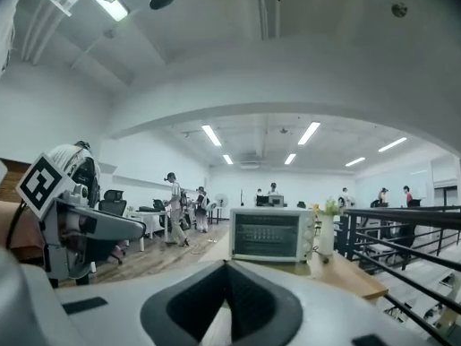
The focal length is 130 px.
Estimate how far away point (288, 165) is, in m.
5.33
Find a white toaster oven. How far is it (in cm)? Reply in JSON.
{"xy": [272, 234], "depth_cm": 63.9}
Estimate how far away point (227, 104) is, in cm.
139.8
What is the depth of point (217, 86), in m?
1.44
